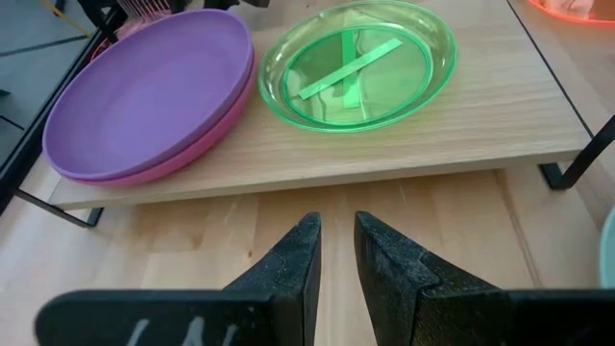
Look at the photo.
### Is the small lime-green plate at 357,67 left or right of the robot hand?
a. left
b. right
b

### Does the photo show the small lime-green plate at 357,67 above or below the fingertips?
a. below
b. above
b

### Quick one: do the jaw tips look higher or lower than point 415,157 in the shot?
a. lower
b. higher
a

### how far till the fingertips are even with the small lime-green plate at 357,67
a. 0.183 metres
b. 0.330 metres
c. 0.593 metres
a

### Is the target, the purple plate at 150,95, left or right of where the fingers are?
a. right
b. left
b

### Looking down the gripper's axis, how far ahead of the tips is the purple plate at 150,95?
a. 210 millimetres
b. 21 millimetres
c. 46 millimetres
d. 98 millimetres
a

